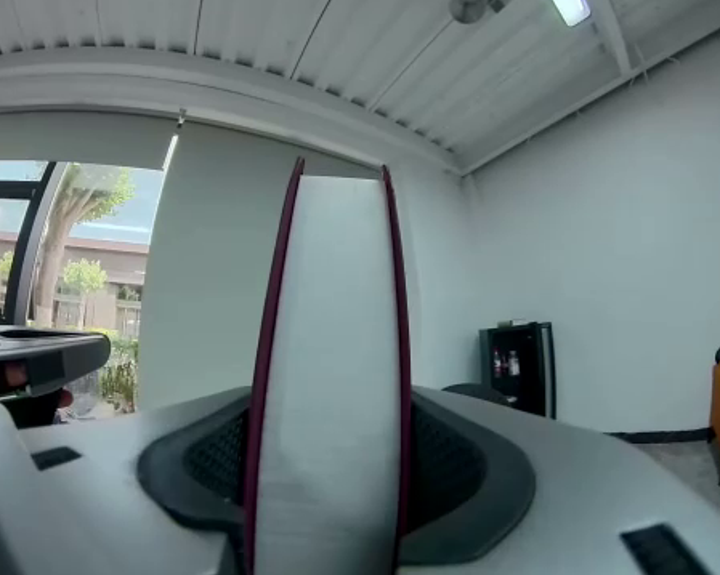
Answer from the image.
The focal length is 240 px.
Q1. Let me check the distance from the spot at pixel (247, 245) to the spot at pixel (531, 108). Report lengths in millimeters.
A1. Around 2800 millimeters.

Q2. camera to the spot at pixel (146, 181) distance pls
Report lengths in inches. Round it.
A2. It's roughly 44 inches from the lens.

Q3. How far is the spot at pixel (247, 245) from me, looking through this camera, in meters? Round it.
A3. The camera is 1.39 meters from the spot at pixel (247, 245).

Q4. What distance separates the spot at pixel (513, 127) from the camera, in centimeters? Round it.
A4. 193 centimeters or so.

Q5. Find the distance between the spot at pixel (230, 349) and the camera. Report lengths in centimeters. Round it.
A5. Looks like 124 centimeters.

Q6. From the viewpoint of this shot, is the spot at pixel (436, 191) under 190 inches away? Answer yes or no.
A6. Yes.

